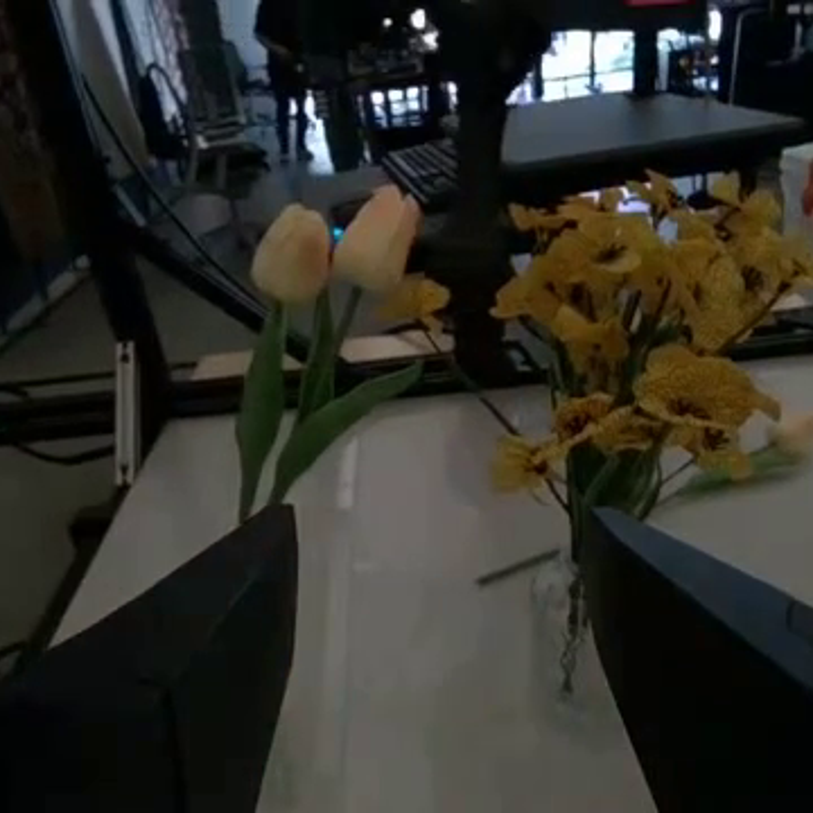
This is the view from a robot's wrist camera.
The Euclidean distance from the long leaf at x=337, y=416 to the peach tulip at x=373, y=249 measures 2.9 inches.
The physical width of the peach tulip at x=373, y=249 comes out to 1.1 inches.
